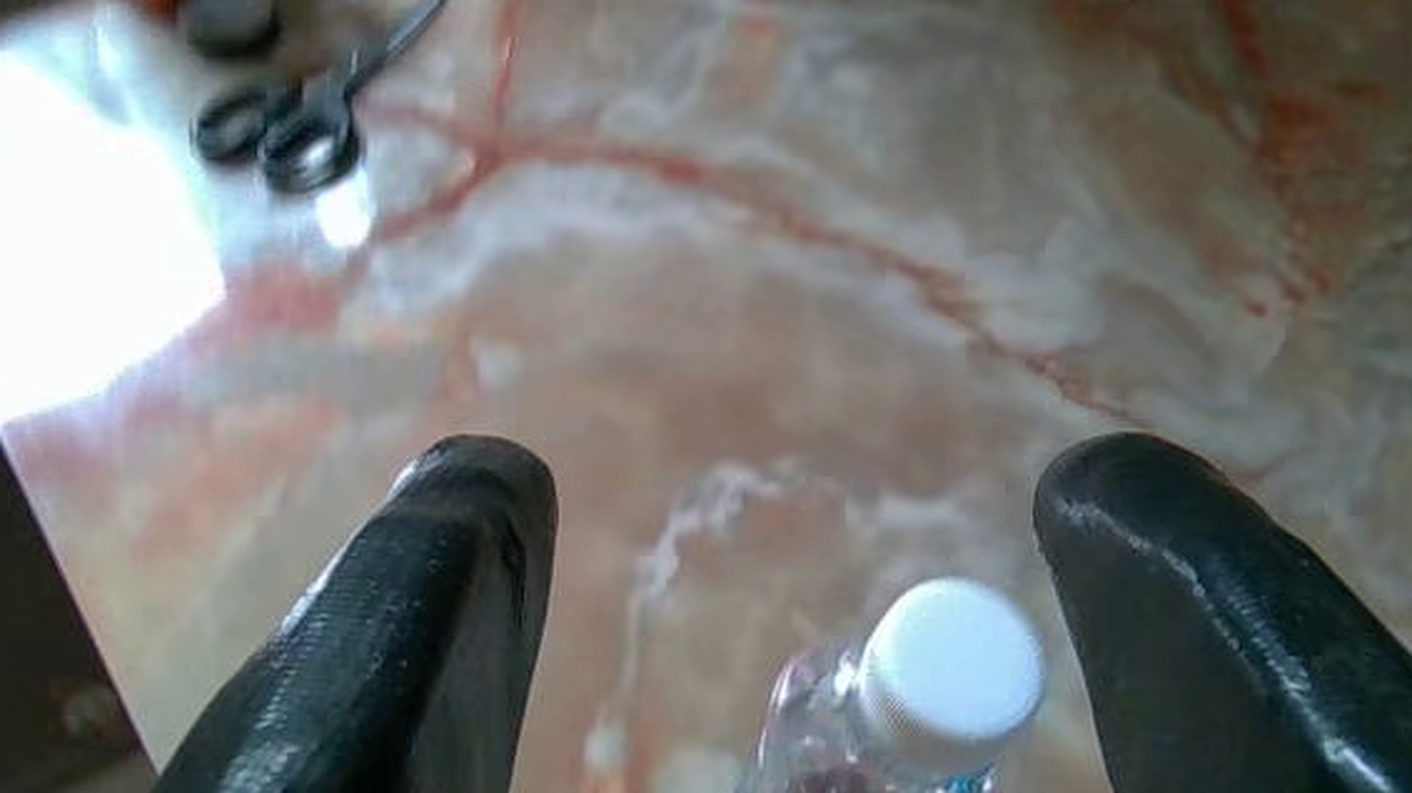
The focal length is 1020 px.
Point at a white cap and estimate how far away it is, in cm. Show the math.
Location: (951, 667)
Opposite edges: (898, 755), (1003, 597)
Size in pixels = √((1003 - 898)² + (755 - 597)²) = 190 px
Real size ≈ 3.2 cm
Distance = focal length · real size / size in pixels = 1020 · 3.2 / 190 = 17.2 cm
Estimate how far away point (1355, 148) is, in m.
0.487
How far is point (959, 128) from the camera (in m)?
0.459
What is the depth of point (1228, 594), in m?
0.072
